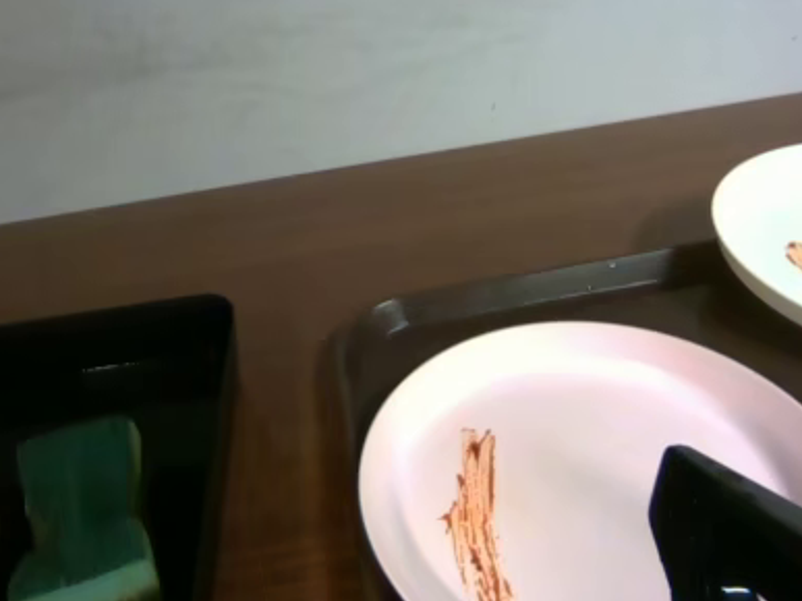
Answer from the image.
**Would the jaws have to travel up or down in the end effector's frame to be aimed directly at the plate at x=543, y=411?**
In the gripper frame, the vertical direction toward the plate at x=543, y=411 is down.

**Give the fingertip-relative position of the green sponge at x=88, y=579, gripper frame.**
Should be 8.9 cm to the left, 14.8 cm down and 9.9 cm forward.

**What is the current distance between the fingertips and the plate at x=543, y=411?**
25.2 cm, roughly.

